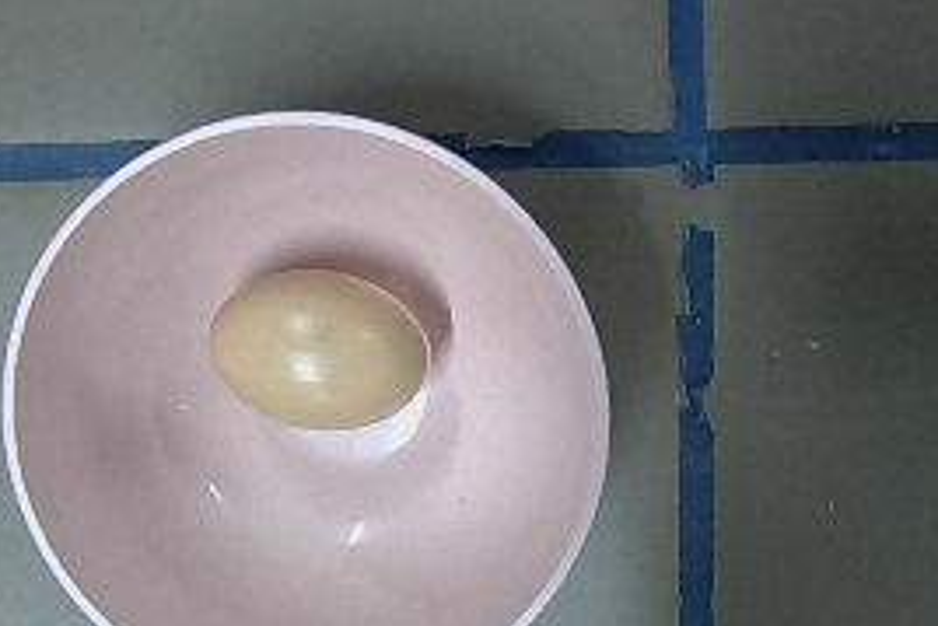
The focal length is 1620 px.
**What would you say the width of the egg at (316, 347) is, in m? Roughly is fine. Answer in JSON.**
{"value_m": 0.06}

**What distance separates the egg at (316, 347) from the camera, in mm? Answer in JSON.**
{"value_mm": 419}

